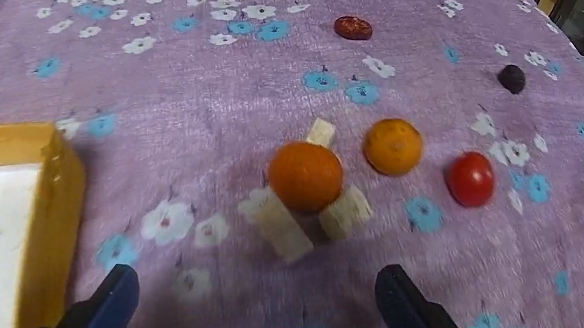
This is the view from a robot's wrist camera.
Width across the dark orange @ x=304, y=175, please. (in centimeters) approximately 3 cm
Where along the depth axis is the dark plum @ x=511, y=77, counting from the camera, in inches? approximately 8 in
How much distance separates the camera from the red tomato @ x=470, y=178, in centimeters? approximately 15 cm
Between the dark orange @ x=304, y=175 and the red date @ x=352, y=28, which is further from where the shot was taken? the red date
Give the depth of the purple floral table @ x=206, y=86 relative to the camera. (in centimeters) approximately 20 cm
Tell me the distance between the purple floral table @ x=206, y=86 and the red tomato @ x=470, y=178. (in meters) approximately 0.17 m
